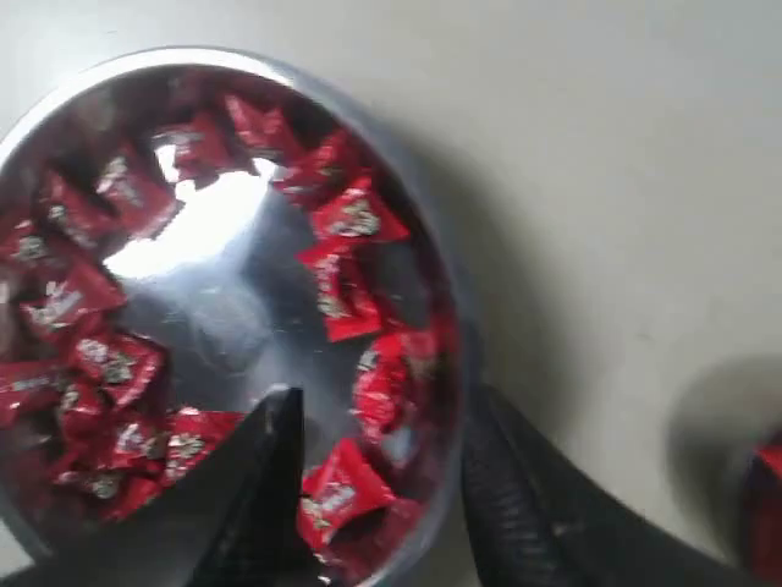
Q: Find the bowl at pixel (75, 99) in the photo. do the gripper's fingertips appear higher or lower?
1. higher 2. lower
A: 2.
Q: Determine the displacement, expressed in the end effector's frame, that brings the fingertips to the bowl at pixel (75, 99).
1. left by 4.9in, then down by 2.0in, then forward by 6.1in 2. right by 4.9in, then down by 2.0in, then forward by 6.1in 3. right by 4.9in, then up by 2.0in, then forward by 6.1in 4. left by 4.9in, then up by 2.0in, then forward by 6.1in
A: 4.
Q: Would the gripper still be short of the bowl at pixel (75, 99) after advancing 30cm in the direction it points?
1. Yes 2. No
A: 2.
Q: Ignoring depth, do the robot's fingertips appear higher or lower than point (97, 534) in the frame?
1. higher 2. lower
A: 1.
